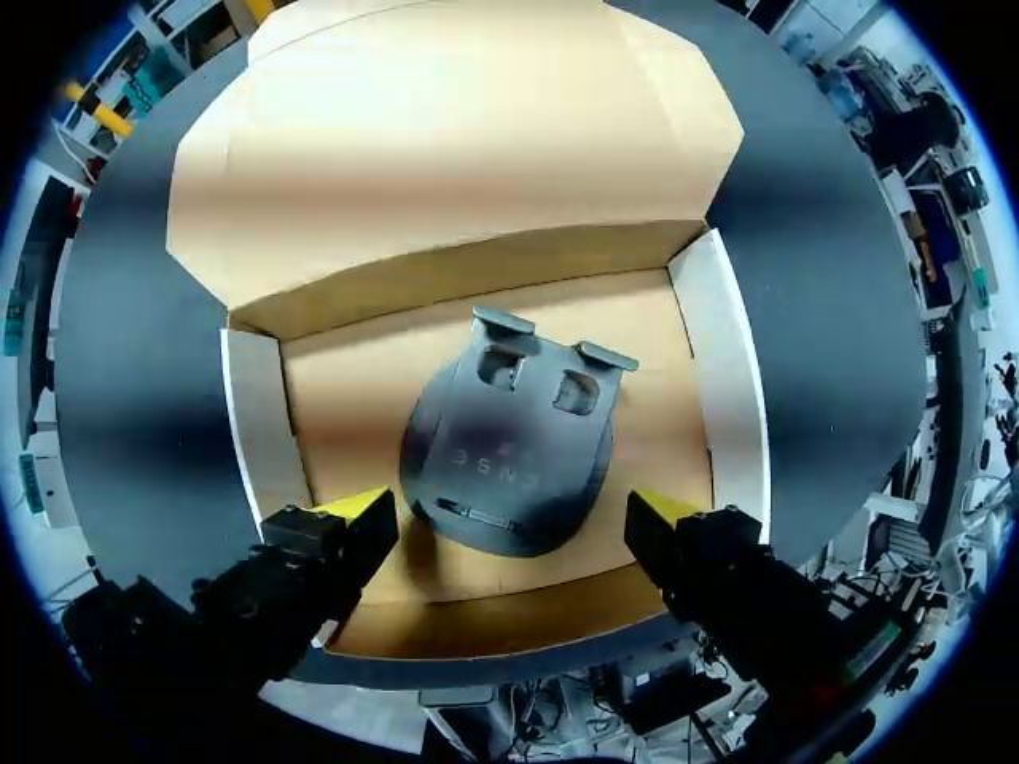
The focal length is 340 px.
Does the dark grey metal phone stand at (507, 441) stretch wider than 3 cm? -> yes
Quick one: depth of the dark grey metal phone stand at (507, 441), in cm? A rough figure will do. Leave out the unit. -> 11
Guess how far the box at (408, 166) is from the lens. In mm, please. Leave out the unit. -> 88
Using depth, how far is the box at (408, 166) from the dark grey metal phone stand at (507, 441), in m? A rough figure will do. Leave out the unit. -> 0.10
